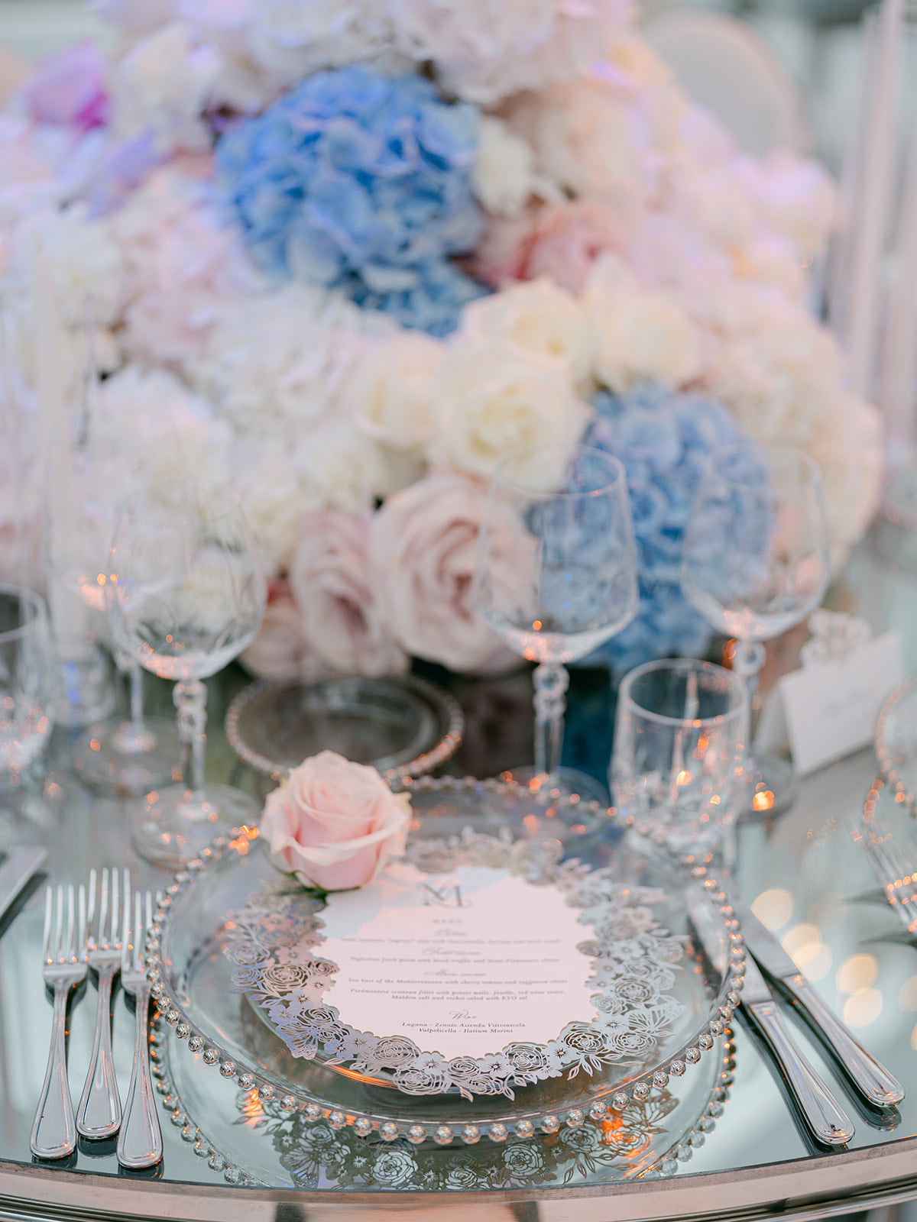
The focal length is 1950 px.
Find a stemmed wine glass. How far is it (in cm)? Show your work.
Location: (183, 641)
Edge pixels: (180, 480), (191, 857)
Size in pixels = √((191 − 180)² + (857 − 480)²) = 377 px
Physical size ≈ 23.2 cm
Depth = focal length × physical size / size in pixels = 1950 × 23.2 / 377 = 120.0 cm
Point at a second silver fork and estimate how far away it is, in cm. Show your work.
Location: (108, 967)
Edge pixels: (98, 1138), (105, 869)
Size in pixels = √((105 − 98)² + (1138 − 869)²) = 269 px
Physical size ≈ 14.4 cm
Depth = focal length × physical size / size in pixels = 1950 × 14.4 / 269 = 104.4 cm
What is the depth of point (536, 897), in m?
1.13
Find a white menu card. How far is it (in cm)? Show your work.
Location: (456, 959)
Edge pixels: (322, 945), (588, 974)
Size in pixels = √((588 − 322)² + (974 − 945)²) = 268 px
Physical size ≈ 14.8 cm
Depth = focal length × physical size / size in pixels = 1950 × 14.8 / 268 = 107.7 cm
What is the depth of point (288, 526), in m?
1.40
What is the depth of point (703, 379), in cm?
146.4
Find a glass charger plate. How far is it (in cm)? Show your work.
Location: (444, 1115)
Edge pixels: (156, 993), (743, 958)
Size in pixels = √((743 − 156)² + (993 − 958)²) = 588 px
Physical size ≈ 31.9 cm
Depth = focal length × physical size / size in pixels = 1950 × 31.9 / 588 = 105.8 cm
